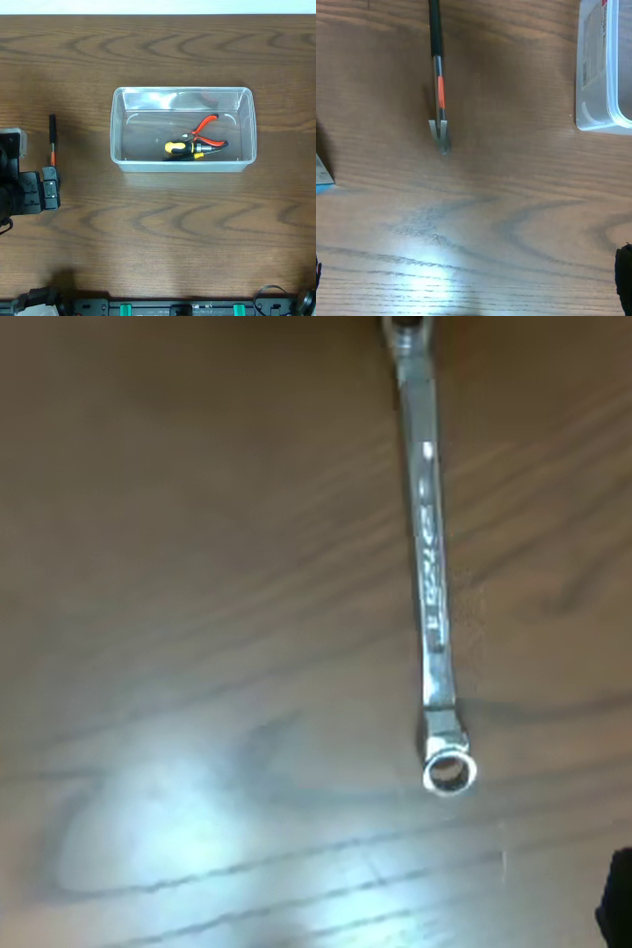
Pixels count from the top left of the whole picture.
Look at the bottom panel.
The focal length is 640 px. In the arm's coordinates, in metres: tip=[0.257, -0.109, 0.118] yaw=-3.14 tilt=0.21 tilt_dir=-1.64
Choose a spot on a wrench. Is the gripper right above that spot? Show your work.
Wrench: at (427, 573)
Spot straight below the gripper: (288, 684)
Error right in the picture ≈ 0.047 m
Error up in the picture ≈ 0.040 m
Picture right, in the arm's axes = (cos(yaw), sin(yaw)) = (cos(-3.14), sin(-3.14)) = (-1.000, -0.002)
Picture up, in the arm's axes = (-sin(yaw), cos(yaw)) = (0.002, -1.000)
Move = error right × picture right + error up × picture up = 0.047 × (-1.000, -0.002) + 0.040 × (0.002, -1.000) = (-0.047, -0.040) m
Goal = tip + move = (0.257, -0.109) + (-0.047, -0.040) = (0.210, -0.149) m
Distance to move = √((-0.047)² + (-0.040)²) = 0.062 m
Lined up (within 0.02 m)? 0.062 ≥ 0.02, so no
